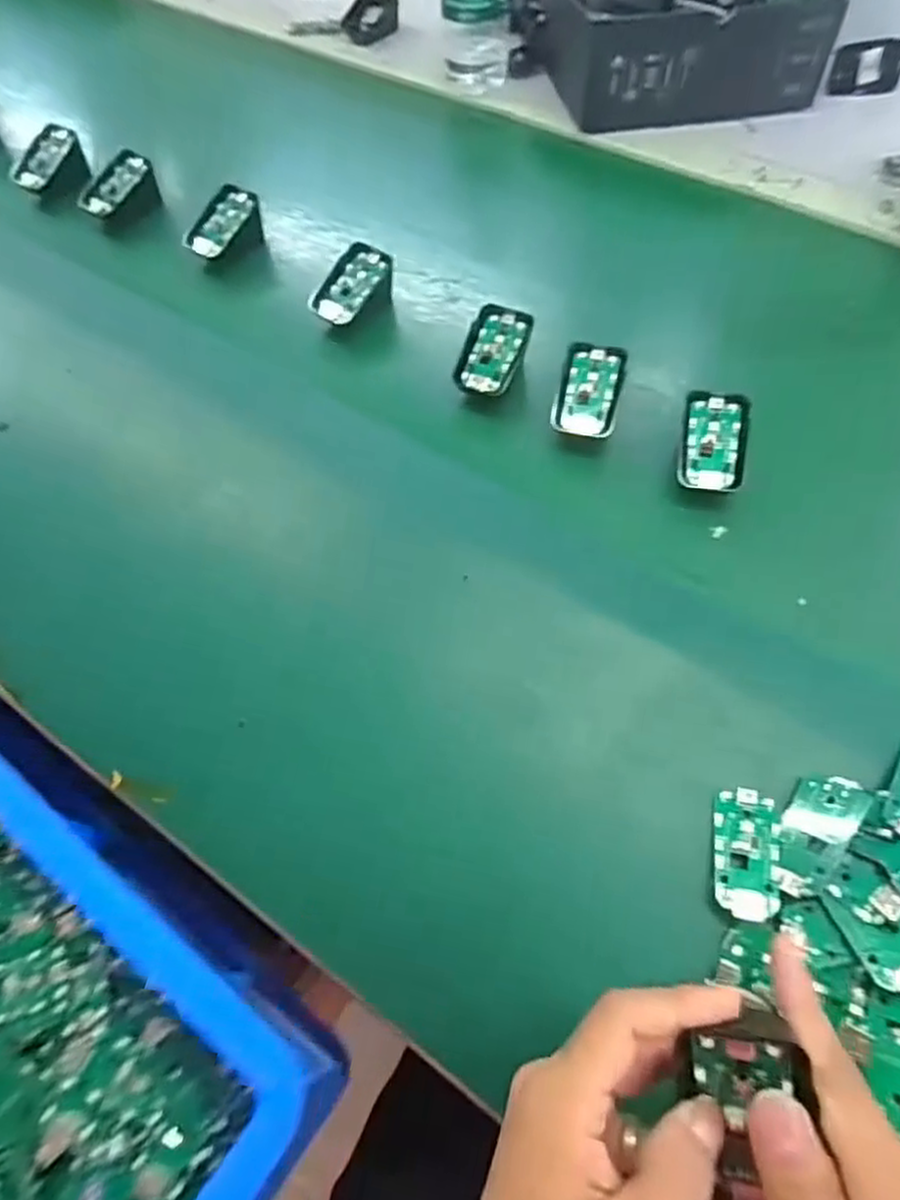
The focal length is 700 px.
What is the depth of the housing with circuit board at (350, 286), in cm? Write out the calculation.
Edge pixels: (383, 252), (330, 326)
Physical size ≈ 7.4 cm
Apparent size = √((383 − 330)² + (326 − 252)²) = 91 px
Distance from the camera = focal length × physical size ÷ apparent size = 700 × 7.4 ÷ 91 = 56.9 cm
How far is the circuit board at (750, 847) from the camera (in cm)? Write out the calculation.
Edge pixels: (745, 788), (745, 922)
Physical size ≈ 6.8 cm
Apparent size = 922 − 788 = 134 px
Distance from the camera = focal length × physical size ÷ apparent size = 700 × 6.8 ÷ 134 = 35.5 cm
